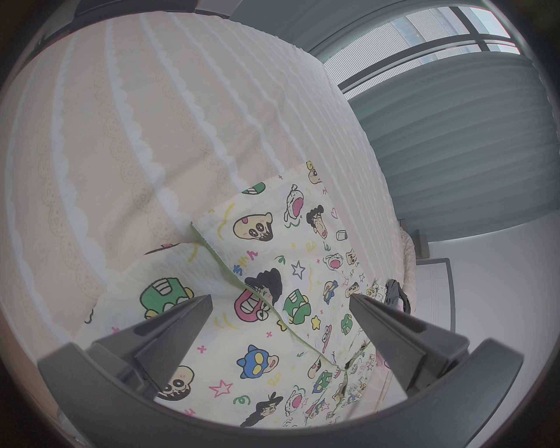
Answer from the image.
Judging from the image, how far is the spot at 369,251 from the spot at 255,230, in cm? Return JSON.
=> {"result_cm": 41.5}
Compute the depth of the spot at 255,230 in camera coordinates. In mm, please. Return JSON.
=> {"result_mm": 167}
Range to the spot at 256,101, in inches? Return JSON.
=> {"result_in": 8.3}
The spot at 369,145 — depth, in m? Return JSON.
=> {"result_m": 0.826}
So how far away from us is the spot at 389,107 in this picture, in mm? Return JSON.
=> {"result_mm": 848}
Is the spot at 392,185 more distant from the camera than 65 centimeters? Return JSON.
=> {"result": true}
